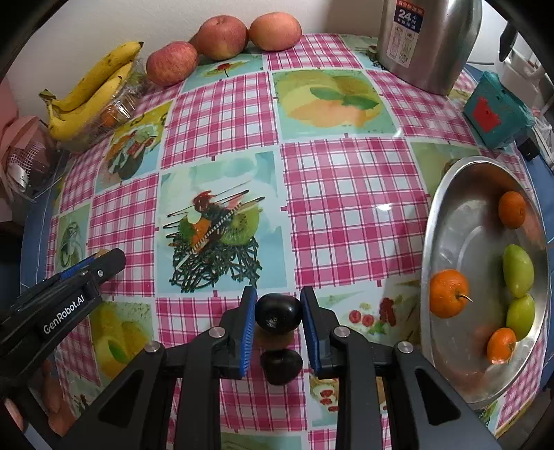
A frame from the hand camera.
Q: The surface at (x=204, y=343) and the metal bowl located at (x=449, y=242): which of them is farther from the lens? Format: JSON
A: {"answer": "metal bowl located at (x=449, y=242)"}
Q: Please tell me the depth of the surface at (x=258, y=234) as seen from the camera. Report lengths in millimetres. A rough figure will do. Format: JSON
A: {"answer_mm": 160}
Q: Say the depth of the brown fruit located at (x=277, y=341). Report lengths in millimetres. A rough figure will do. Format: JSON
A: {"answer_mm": 125}
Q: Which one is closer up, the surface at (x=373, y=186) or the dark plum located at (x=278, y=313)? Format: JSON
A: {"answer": "dark plum located at (x=278, y=313)"}
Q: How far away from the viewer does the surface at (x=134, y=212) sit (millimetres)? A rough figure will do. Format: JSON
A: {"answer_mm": 183}
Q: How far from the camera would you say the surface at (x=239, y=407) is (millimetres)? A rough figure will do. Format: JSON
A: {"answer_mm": 132}
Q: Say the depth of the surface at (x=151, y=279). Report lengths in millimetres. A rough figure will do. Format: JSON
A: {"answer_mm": 165}
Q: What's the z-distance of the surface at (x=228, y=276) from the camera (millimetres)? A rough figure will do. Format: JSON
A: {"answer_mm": 157}
